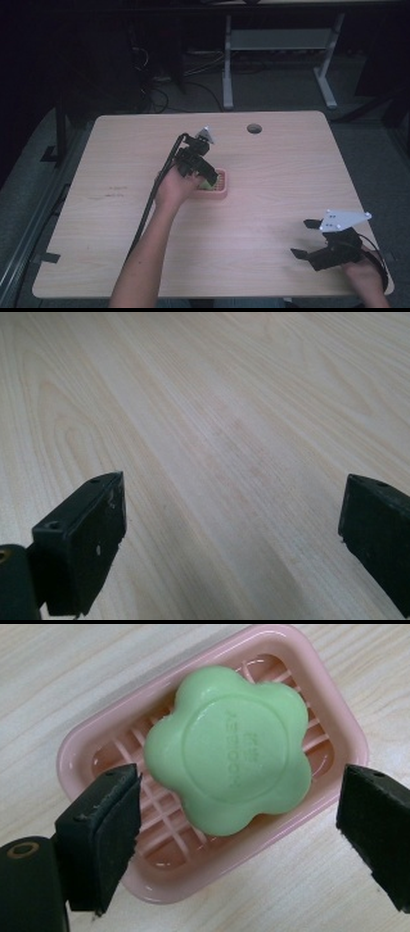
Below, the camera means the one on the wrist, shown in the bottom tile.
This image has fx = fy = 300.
What is the distance between the camera and the pink slotted soap dish near column 72, row 755?
Answer: 4.9 in
What is the distance between the camera and the green flower-shaped soap near column 228, row 747?
Answer: 4.2 in
How far does the pink slotted soap dish near column 72, row 755 sit from the green flower-shaped soap near column 228, row 747?
Answer: 2.6 in
